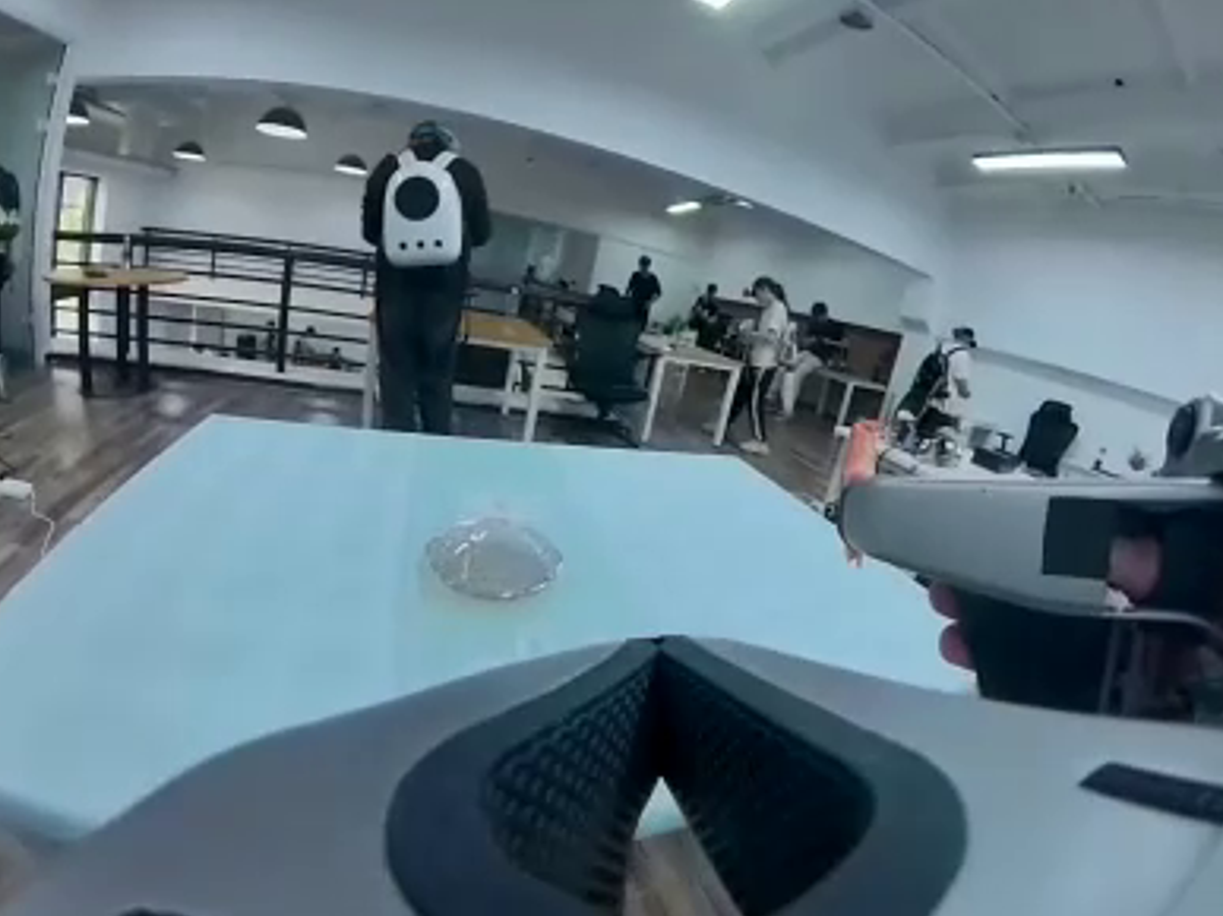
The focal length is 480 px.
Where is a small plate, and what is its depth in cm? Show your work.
Pixel: (494, 557)
Endpoints: (428, 559), (560, 559)
Size in pixels = 560 − 428 = 132 px
Physical size ≈ 16.0 cm
Distance = focal length × physical size ÷ size in pixels = 480 × 16.0 ÷ 132 = 58.2 cm
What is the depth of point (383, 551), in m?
0.533
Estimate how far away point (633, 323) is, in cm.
344.2
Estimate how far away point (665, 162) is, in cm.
333.3
